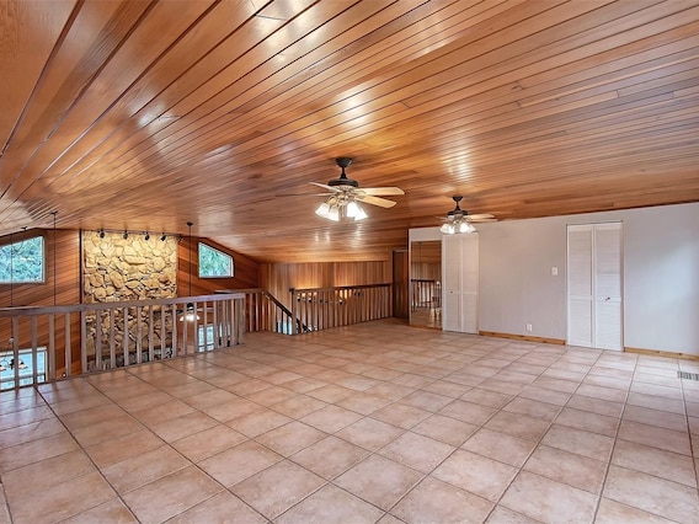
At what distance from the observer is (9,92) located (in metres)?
1.68

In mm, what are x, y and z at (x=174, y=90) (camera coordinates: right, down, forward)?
(-898, -883, 1963)

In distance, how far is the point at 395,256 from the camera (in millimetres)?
9576

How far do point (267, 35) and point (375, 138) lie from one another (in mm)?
1371

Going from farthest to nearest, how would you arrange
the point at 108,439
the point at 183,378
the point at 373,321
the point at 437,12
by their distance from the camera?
the point at 373,321 → the point at 183,378 → the point at 108,439 → the point at 437,12

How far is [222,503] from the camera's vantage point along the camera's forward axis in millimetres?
2097

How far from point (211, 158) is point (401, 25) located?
91.6 inches

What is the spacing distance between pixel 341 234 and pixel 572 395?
209 inches

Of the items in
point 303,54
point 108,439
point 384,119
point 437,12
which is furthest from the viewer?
point 108,439

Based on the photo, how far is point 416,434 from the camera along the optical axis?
2884 mm

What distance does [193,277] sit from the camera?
10.1m

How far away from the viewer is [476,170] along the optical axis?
12.0 feet

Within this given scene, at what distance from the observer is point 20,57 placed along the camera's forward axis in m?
1.43

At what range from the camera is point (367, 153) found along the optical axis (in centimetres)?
312

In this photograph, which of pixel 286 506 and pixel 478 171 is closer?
pixel 286 506

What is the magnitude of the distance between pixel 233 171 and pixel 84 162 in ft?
3.91

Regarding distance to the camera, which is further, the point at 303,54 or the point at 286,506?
the point at 286,506

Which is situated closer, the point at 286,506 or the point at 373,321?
the point at 286,506

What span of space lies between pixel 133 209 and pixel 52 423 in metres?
3.65

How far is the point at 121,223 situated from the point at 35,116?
20.1ft

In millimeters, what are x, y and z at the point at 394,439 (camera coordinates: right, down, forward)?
(342, 1340, 2811)

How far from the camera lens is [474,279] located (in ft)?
22.9

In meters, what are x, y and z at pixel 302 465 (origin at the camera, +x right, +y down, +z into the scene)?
(-0.31, 1.34, 2.48)
